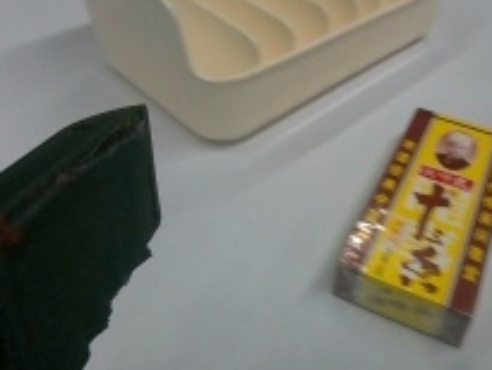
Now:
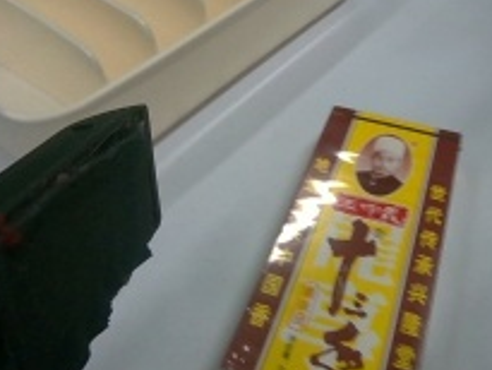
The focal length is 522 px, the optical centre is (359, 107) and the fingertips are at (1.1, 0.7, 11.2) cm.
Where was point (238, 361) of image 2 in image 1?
[351, 256]
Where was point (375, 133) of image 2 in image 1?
[449, 129]
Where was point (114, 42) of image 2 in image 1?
[265, 34]
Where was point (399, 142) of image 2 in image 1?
[468, 137]
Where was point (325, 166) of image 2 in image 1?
[411, 146]
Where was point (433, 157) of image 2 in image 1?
out of view
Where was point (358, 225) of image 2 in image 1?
[436, 186]
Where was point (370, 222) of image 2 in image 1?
[445, 185]
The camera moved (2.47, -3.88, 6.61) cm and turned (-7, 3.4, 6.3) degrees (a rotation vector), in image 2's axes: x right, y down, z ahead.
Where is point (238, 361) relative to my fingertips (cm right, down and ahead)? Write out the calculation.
Match in image 1: (351, 256)
Lens distortion: small
Corrected for the turn = (351, 256) rotated by (7, -3.4, -6.3) degrees = (333, 191)
Disparity in y = 191 − 361 = -170 px
Pixels from centre = 191 − 107 = 84 px
Depth = (focal length × move down − pixels from centre × move ahead) / disparity = (522 × (-3.88) − 84 × 6.61) / (-170) = (-2025.36 − 555.24) / (-170) = -2580.6 / (-170) = 15.2 cm
Right of the camera = (x − centre x) × depth / focal length = (238 − 359) × 15.2 / 522 = -3.5 cm
Down from the camera = (y − centre y) × depth / focal length = (361 − 107) × 15.2 / 522 = 7.4 cm
From the fingertips = (right, down, depth) − fingertips = (-3.5, 7.4, 15.2) − (1.1, 0.7, 11.2) = (-4.6, 6.7, 4.0) cm
Between the fingers? no
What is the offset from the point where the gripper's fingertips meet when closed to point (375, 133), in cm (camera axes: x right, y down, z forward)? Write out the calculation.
Match in image 1: (449, 129)
Lens distortion: small
Corrected for the turn = (449, 129) rotated by (7, -3.4, -6.3) degrees = (416, 57)
Disparity in y = 57 − 133 = -76 px
Pixels from centre = 57 − 107 = -50 px
Depth = (focal length × move down − pixels from centre × move ahead) / disparity = (522 × (-3.88) − (-50) × 6.61) / (-76) = (-2025.36 − (-330.5)) / (-76) = -1694.86 / (-76) = 22.3 cm
Right of the camera = (x − centre x) × depth / focal length = (375 − 359) × 22.3 / 522 = 0.7 cm
Down from the camera = (y − centre y) × depth / focal length = (133 − 107) × 22.3 / 522 = 1.1 cm
From the fingertips = (right, down, depth) − fingertips = (0.7, 1.1, 22.3) − (1.1, 0.7, 11.2) = (-0.4, 0.4, 11.1) cm
Between the fingers? no
